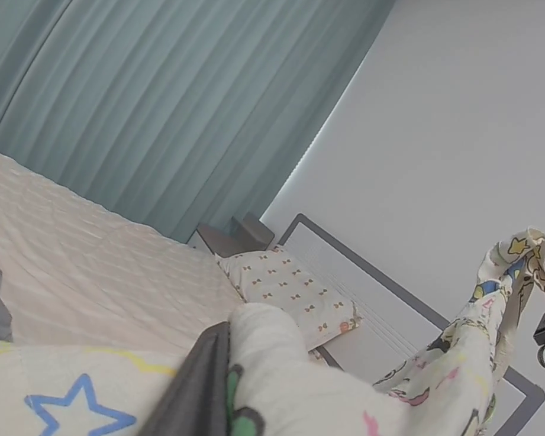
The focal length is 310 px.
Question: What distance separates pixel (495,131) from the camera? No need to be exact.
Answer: approximately 47 in

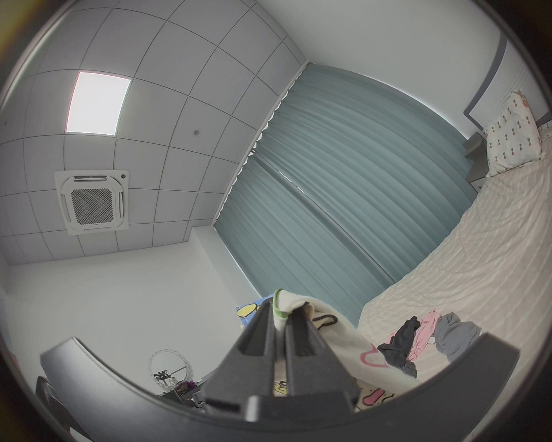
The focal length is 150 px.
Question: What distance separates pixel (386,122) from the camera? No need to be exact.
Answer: approximately 46 in

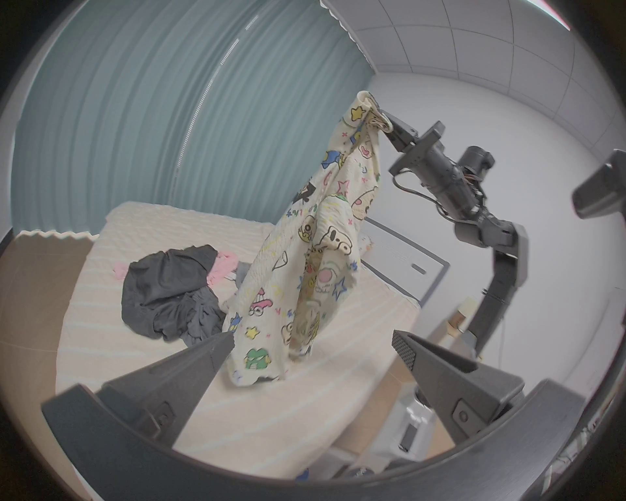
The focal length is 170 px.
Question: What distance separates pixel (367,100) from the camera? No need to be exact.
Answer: approximately 7 in

